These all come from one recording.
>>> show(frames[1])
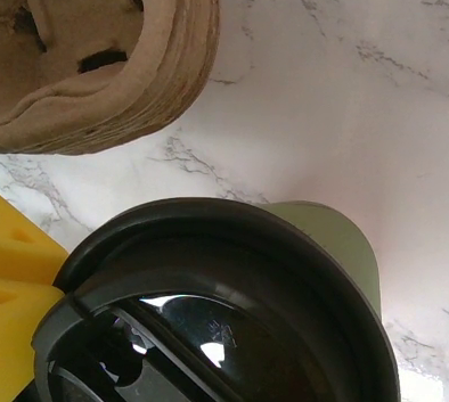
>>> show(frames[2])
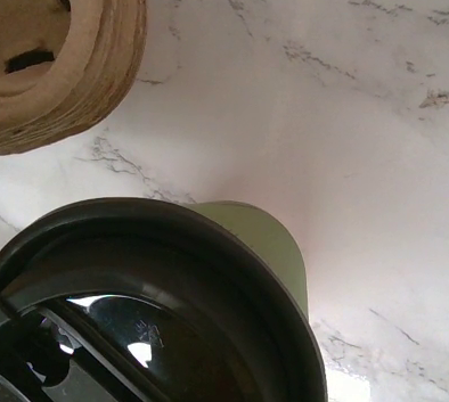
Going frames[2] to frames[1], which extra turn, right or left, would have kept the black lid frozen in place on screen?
Right
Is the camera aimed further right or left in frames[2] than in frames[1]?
Right
